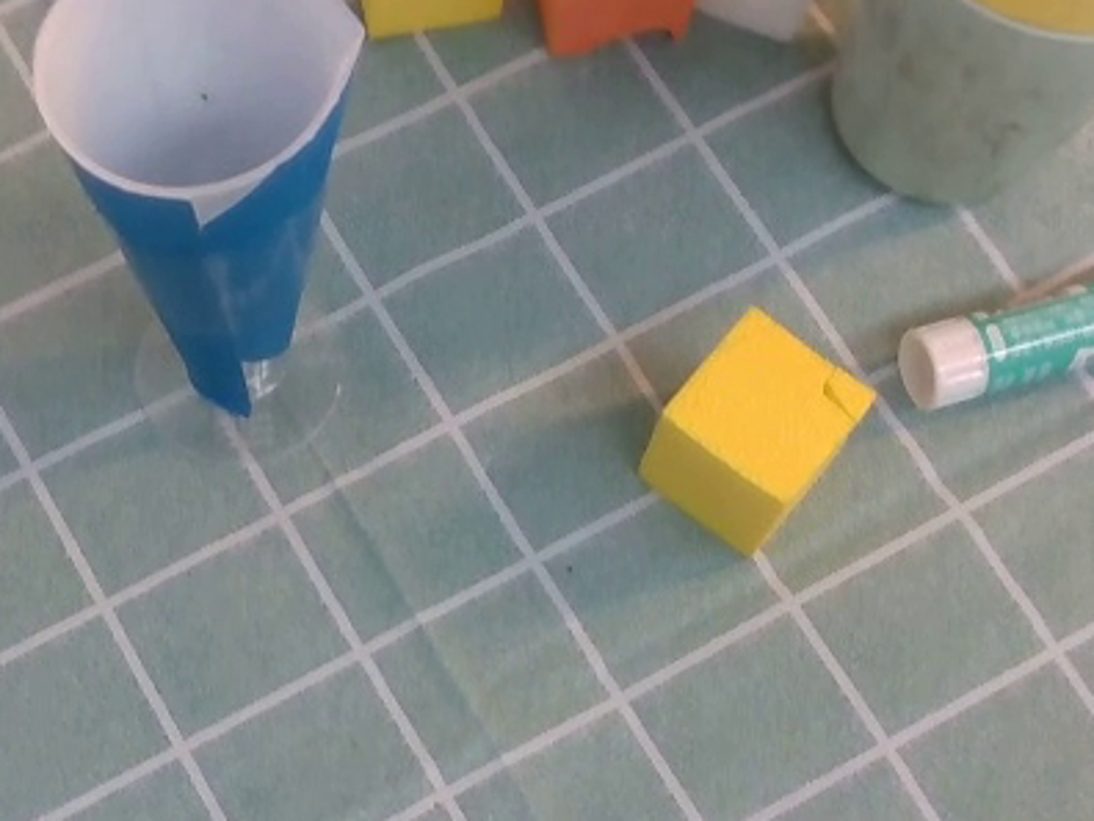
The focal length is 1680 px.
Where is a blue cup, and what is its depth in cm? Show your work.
Location: (192, 87)
Edge pixels: (56, 142), (323, 204)
Apparent span = sqrt((323 - 56)^2 + (204 - 142)^2) = 274 px
Actual span: about 5.3 cm
Distance = focal length * actual span / apparent span = 1680 * 5.3 / 274 = 32.5 cm
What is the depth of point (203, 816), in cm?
38.9
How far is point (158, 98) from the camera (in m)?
0.33
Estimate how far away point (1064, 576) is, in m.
0.41
